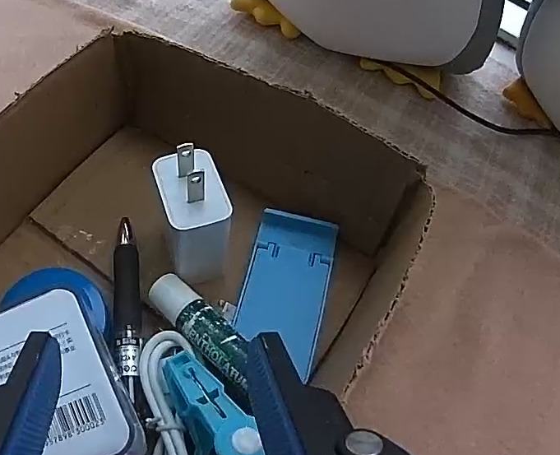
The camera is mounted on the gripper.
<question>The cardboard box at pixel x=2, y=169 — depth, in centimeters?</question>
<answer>about 20.1 centimeters</answer>
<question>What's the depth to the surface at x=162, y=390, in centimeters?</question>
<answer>about 18.1 centimeters</answer>
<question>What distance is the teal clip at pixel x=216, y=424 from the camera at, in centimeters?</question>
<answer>about 16.2 centimeters</answer>
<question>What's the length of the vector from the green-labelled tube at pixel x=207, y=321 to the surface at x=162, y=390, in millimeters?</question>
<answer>about 32 millimeters</answer>
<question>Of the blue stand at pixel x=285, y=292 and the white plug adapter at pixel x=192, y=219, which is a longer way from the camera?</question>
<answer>the blue stand</answer>
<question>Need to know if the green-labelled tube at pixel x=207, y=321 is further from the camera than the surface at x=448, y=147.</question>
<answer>no</answer>
